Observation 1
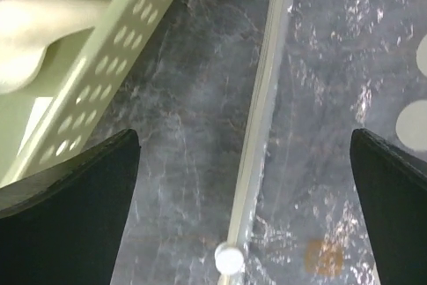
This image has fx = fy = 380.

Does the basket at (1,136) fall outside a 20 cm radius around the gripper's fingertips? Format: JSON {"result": false}
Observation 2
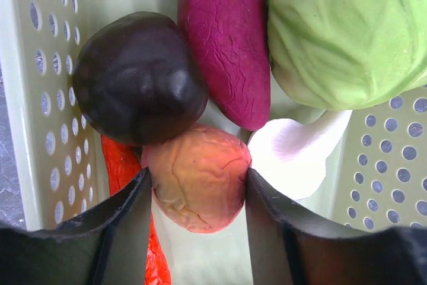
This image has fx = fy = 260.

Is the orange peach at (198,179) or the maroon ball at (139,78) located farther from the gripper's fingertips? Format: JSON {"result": "maroon ball"}
